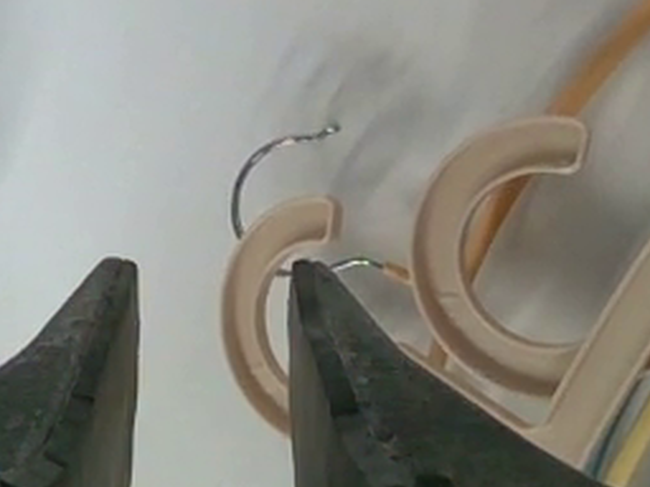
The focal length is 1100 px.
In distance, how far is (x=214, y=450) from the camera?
16.41 inches

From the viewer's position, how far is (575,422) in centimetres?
31.1

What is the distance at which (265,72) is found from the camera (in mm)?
401

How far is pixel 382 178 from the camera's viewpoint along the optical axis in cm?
37.8

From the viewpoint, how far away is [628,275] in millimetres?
307

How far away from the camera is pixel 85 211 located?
447 millimetres

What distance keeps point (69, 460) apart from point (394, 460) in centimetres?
2.4

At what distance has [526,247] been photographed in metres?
0.353

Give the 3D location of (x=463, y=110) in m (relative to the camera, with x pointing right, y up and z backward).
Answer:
(0.044, 0.044, -0.363)

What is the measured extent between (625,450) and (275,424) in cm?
11.3

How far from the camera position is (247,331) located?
35.8cm

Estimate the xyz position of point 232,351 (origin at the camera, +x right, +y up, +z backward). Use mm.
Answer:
(-31, -35, -360)

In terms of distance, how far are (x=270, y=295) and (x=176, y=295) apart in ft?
0.199

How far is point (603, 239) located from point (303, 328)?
0.782 feet

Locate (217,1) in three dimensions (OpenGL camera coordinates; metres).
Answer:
(-0.042, 0.093, -0.411)

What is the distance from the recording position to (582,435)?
1.020 ft
